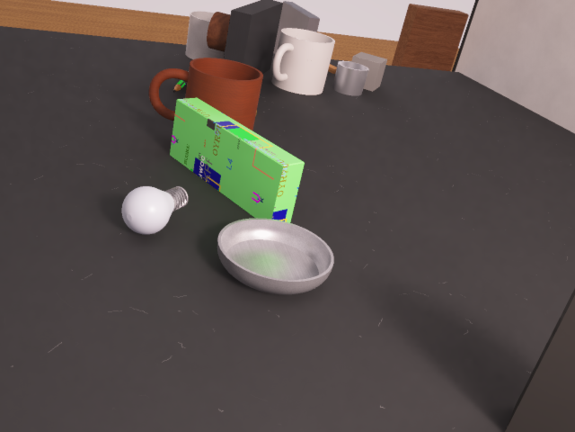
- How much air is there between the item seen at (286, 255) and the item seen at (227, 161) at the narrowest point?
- 17 millimetres
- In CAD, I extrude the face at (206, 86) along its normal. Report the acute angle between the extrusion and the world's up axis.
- 90°
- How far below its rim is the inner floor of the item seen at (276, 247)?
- 14 millimetres
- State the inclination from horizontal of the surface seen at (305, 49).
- 90°
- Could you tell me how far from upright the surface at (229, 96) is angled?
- 0°
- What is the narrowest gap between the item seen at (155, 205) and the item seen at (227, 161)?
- 56 millimetres
